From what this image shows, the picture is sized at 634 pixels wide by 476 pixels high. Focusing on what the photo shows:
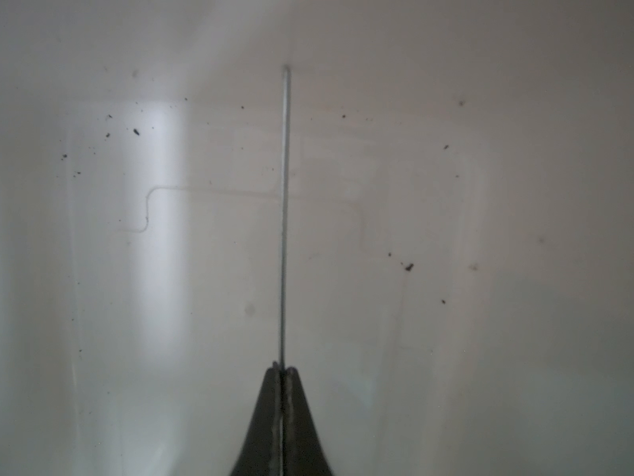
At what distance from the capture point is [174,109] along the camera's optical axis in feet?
0.338

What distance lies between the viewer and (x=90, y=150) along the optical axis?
4.24 inches

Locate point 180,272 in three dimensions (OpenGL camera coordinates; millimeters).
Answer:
(-64, -15, -119)

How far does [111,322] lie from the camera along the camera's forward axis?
0.124m

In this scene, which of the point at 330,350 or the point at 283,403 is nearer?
the point at 283,403

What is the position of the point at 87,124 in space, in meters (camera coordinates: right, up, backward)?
(-0.102, 0.047, -0.105)

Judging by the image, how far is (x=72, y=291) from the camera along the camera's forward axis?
0.395 ft

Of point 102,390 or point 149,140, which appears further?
point 102,390

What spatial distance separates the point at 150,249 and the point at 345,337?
9.8 centimetres

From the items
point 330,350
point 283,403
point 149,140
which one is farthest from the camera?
point 330,350

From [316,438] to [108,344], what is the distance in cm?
12.4

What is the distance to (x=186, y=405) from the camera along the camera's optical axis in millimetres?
133

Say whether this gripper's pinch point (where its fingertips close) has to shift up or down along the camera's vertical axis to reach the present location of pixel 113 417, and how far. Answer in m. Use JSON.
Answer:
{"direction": "down", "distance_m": 0.044}

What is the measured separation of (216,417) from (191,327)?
4.7cm

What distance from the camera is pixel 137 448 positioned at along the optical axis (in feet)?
0.455

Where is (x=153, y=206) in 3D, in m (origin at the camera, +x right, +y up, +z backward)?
(-0.074, 0.013, -0.113)

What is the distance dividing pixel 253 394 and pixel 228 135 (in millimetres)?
116

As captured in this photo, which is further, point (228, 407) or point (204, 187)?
point (228, 407)

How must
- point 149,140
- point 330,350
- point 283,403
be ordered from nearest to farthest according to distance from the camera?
point 283,403 → point 149,140 → point 330,350

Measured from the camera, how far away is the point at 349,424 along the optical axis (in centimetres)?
13.4

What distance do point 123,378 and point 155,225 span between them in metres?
0.081

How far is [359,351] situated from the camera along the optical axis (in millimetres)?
127

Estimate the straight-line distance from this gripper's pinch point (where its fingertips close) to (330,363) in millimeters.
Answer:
39

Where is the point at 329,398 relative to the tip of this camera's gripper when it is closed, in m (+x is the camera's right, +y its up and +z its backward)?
(0.018, -0.024, -0.037)

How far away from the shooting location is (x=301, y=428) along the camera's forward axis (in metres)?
0.067

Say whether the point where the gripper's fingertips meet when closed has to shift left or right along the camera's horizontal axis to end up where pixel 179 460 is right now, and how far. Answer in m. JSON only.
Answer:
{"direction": "left", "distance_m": 0.062}

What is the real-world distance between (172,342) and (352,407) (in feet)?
0.303
